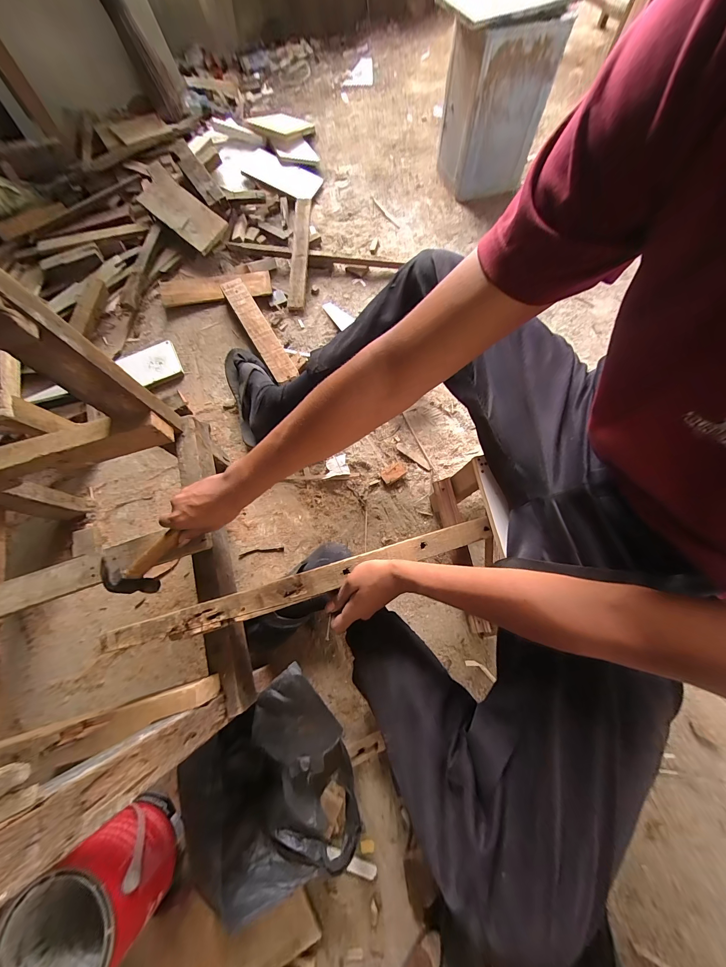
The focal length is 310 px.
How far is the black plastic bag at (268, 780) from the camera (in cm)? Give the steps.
Endpoints: (189, 875), (351, 760)
Actual size ~ 31.6 cm
Size in the image = sqrt((351 - 189)**2 + (875 - 760)**2) = 199 px
Distance from the camera = focal length * actual size / size in the image = 310 * 31.6 / 199 = 49.2 cm
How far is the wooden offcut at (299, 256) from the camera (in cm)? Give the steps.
Endpoints: (303, 199), (296, 313)
Actual size ~ 35.1 cm
Size in the image = sqrt((303 - 296)**2 + (313 - 199)**2) = 114 px
Distance from the camera = focal length * actual size / size in the image = 310 * 35.1 / 114 = 95.4 cm
